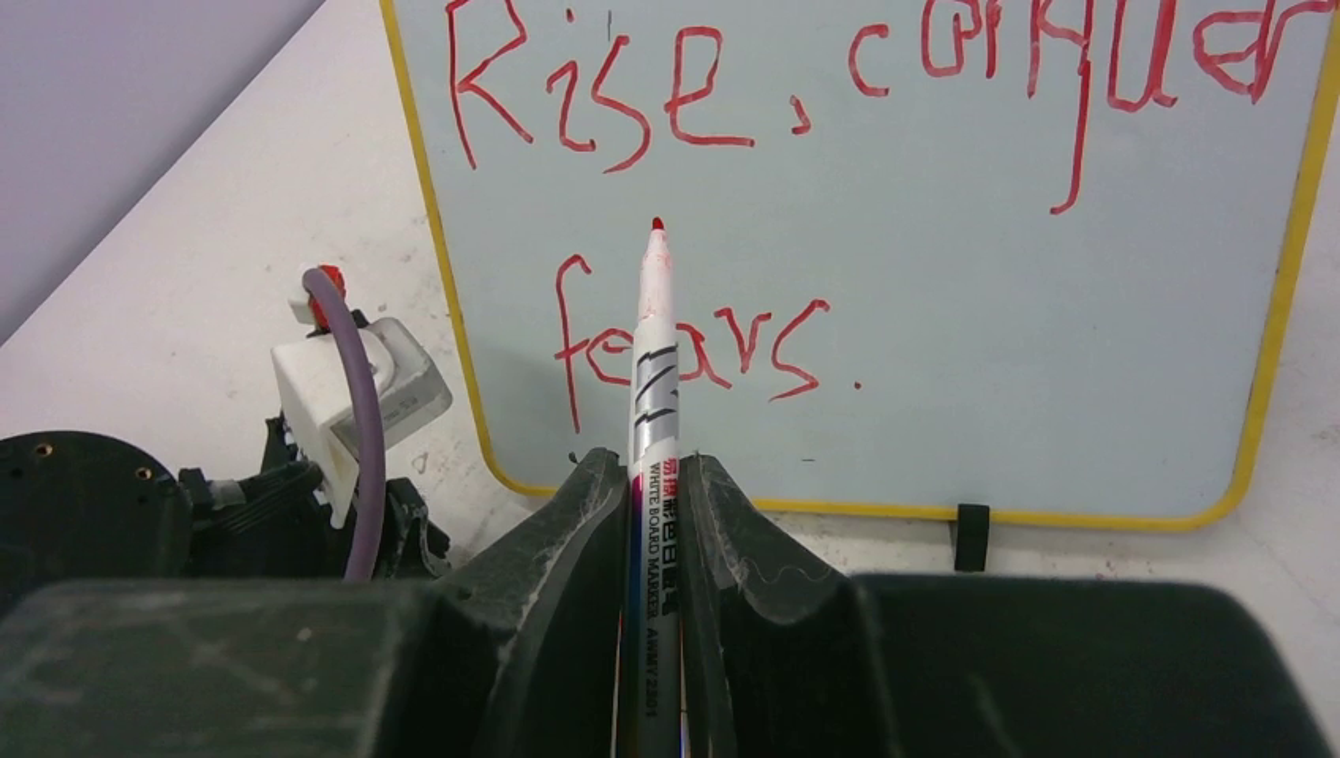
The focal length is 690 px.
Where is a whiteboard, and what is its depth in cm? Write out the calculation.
Position in the image: (978, 190)
Opposite edges: (443, 264), (1298, 264)
Apparent size = 1298 - 443 = 855 px
True size ~ 34.7 cm
Depth = focal length * true size / apparent size = 690 * 34.7 / 855 = 28.0 cm
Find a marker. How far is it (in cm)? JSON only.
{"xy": [648, 648], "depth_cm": 10.8}
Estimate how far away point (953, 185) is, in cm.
26.1
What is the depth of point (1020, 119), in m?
0.246
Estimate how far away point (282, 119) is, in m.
0.681
